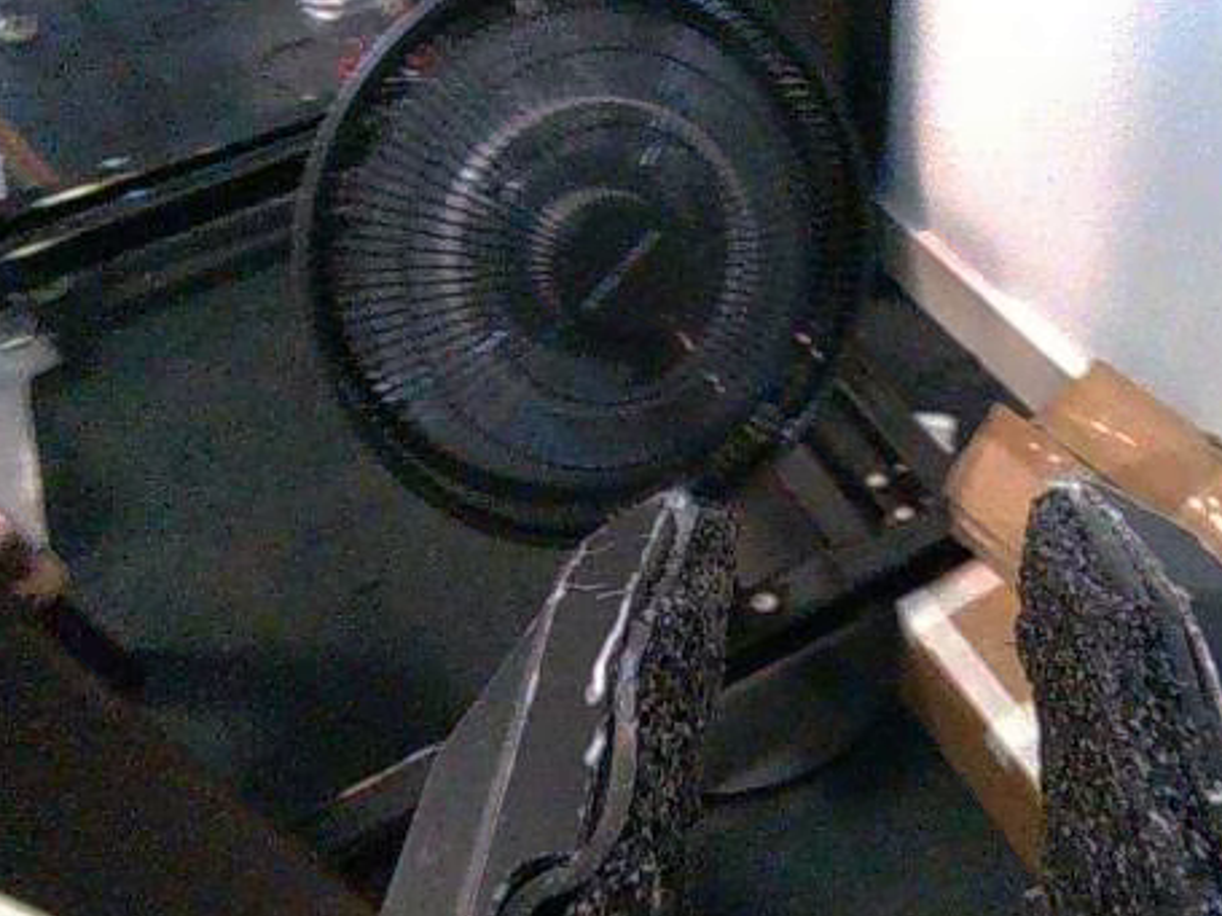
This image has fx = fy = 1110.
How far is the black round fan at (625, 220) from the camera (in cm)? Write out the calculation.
Physical size: about 32.2 cm
Edge pixels: (315, 324), (853, 144)
Size in pixels = sqrt((853 - 315)^2 + (324 - 144)^2) = 567 px
Distance = focal length * physical size / size in pixels = 1110 * 32.2 / 567 = 63.0 cm
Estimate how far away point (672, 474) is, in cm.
69.0
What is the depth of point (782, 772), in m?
0.870
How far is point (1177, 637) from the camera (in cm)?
8.0
